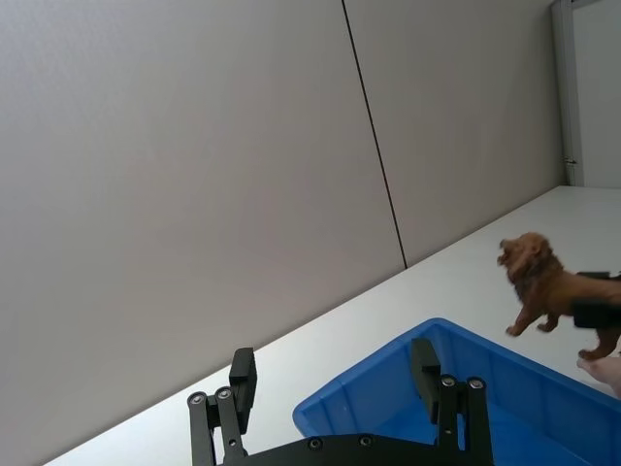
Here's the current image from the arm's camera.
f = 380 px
Prompt: For this photo, is the surface at 310,162 or the surface at 49,93 closer to the camera? Format: JSON
Response: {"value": "surface at 49,93"}

Prompt: Which object has the greater depth, the surface at 325,125 or the surface at 105,384? Format: JSON
Response: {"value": "surface at 325,125"}

Prompt: How far is the surface at 447,408 from the surface at 325,125 (m)? Format: JSON
Response: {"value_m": 0.463}

Prompt: Which is nearest the camera out of the surface at 447,408 and the surface at 77,200? Format: JSON
Response: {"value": "surface at 447,408"}

Prompt: At what distance from the camera does the surface at 226,93 appear (m)? Format: JSON
Response: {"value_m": 0.483}

